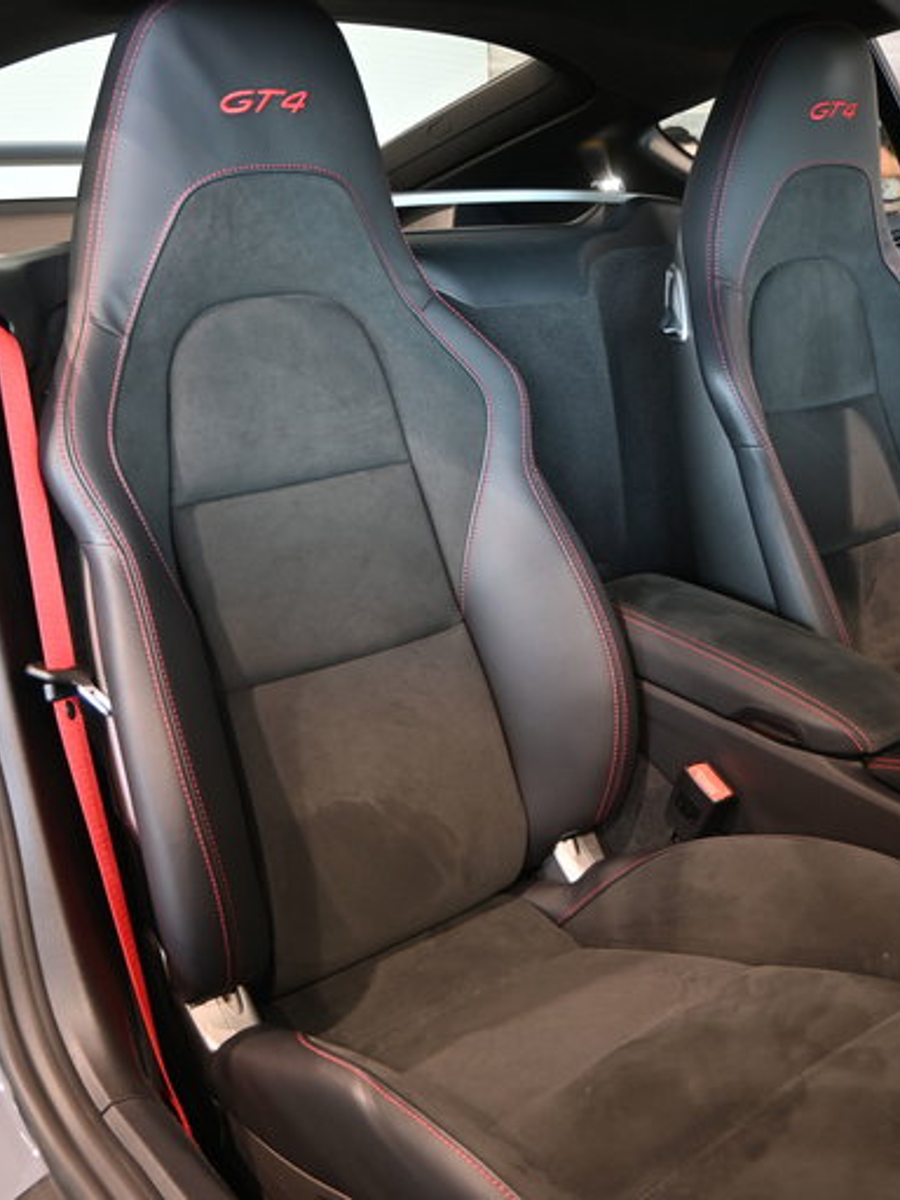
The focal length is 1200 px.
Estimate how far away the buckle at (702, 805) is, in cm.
118.5
